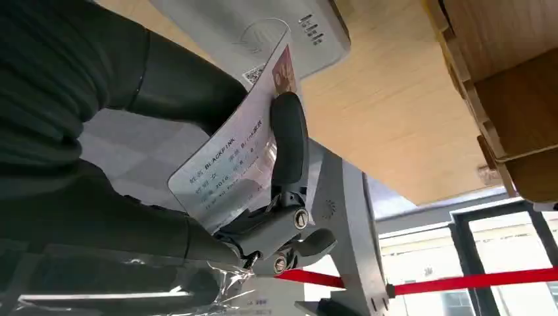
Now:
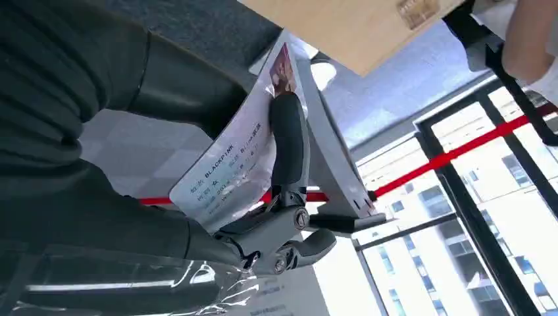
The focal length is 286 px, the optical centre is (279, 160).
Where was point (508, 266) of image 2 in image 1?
out of view
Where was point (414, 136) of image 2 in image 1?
[447, 226]
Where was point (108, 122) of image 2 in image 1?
[155, 140]
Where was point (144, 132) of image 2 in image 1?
[183, 156]
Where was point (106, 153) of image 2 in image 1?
[144, 165]
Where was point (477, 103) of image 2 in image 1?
[525, 212]
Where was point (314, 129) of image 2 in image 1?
[348, 208]
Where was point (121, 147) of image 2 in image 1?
[158, 164]
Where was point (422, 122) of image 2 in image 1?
[460, 215]
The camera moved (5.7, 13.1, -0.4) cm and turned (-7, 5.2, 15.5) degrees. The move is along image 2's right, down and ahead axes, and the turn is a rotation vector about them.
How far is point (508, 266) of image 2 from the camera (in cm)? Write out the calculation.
In image 1: out of view, so can't triangulate
Depth by eye: about 271.5 cm
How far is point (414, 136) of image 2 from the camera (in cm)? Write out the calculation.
In image 1: (447, 226)
Lens distortion: small
Corrected for the turn = (447, 226) rotated by (7, -5.2, -15.5) degrees = (419, 147)
Disparity in y = 147 - 136 = 11 px
Pixels from centre = 147 - 160 = -13 px
Depth = (focal length * move down - pixels from centre * move ahead) / disparity = (286 * 13.1 - (-13) * (-0.4)) / 11 = (3746.6 - 5.2) / 11 = 3741.4 / 11 = 340.1 cm
